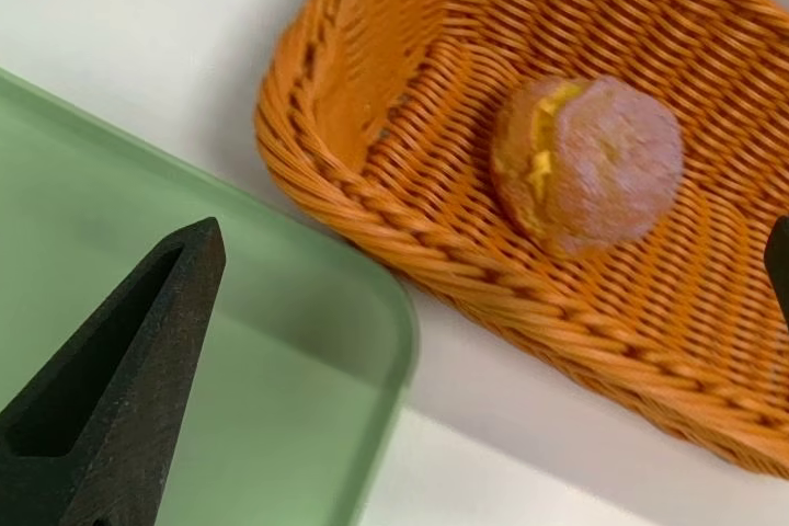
[request] Measure the width of the bun at (x=589, y=162) from the image. Answer in cm. Round it. Reply in plain English.
[reply] The physical width of the bun at (x=589, y=162) comes out to 7 centimeters.
